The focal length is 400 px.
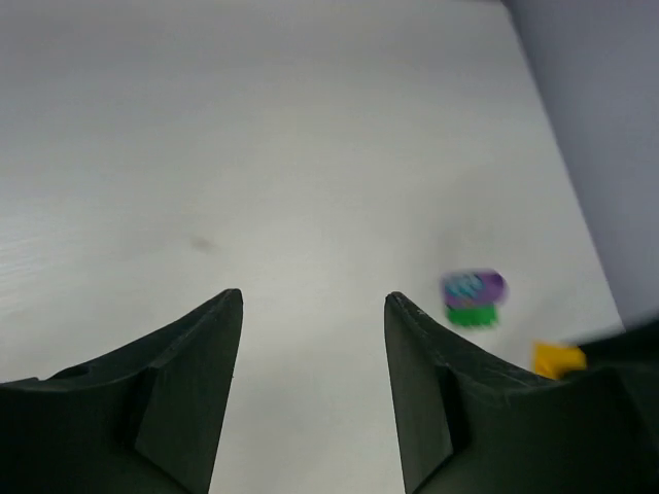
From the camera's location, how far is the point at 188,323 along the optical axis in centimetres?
10.8

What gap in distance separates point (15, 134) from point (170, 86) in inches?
4.79

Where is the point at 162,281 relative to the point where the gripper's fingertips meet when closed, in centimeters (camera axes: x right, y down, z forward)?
(-12.2, 0.5, 16.3)

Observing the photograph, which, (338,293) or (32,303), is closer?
(32,303)

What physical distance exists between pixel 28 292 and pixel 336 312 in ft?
0.80

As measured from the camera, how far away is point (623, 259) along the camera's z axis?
2.244ft

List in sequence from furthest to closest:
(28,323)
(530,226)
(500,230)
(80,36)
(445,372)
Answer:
1. (530,226)
2. (500,230)
3. (80,36)
4. (28,323)
5. (445,372)

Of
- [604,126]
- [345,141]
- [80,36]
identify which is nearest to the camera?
[80,36]

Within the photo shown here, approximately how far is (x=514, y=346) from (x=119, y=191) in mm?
477

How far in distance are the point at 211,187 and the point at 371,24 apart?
305 millimetres

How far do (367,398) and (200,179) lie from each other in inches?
10.01

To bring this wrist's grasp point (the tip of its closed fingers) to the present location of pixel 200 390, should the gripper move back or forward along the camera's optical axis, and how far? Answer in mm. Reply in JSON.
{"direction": "back", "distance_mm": 47}

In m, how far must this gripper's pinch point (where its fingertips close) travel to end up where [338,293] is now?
0.24

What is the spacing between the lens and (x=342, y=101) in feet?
1.45

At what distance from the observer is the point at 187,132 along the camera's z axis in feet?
1.13

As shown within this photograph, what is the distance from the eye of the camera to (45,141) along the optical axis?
0.951 feet

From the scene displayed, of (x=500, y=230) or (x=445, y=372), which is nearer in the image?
(x=445, y=372)

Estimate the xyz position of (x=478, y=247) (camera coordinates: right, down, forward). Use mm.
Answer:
(194, -8, 510)

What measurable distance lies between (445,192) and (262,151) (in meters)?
0.24

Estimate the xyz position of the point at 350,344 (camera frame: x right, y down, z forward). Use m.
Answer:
(0.024, 0.087, 0.388)

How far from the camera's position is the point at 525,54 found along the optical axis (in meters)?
0.73

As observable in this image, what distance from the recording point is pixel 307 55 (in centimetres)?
42.7

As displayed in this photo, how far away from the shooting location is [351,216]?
0.42 metres

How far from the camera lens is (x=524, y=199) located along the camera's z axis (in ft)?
1.91

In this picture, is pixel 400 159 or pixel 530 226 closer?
pixel 400 159

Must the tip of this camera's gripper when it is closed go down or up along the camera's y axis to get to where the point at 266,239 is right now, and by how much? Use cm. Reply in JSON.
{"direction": "up", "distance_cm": 3.0}

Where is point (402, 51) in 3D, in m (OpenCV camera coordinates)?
(0.097, -0.255, 0.506)
